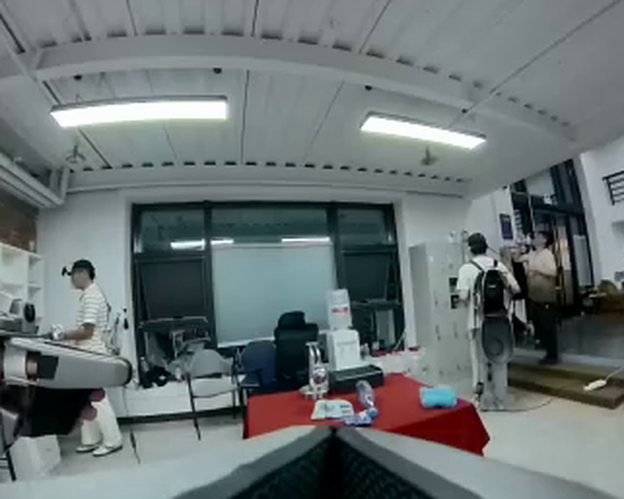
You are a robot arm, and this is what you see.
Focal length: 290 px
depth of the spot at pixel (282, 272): 3.86 metres.
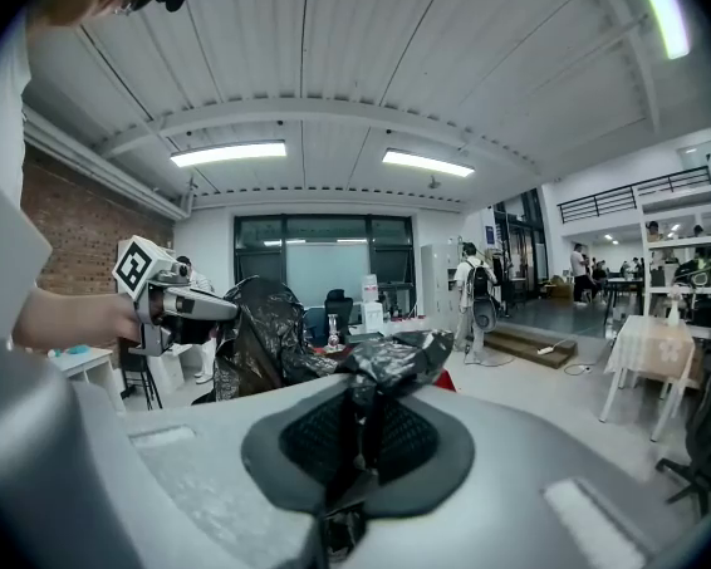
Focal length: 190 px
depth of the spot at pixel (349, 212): 3.67 metres.
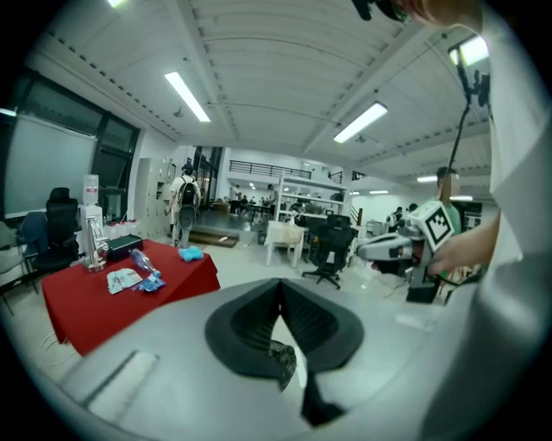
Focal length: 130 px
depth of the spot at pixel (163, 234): 2.71 metres.
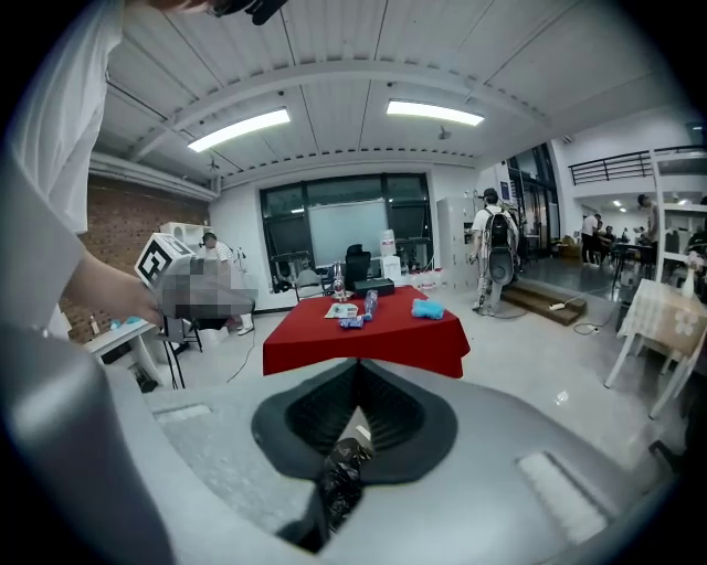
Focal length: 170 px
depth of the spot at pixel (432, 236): 3.39 metres.
